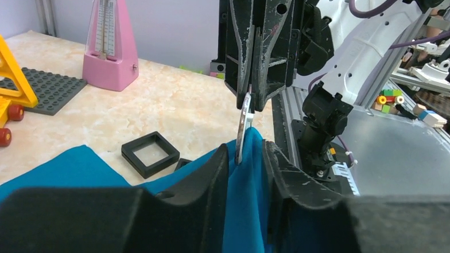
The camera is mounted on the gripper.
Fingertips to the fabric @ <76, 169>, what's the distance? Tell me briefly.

approx 345 mm

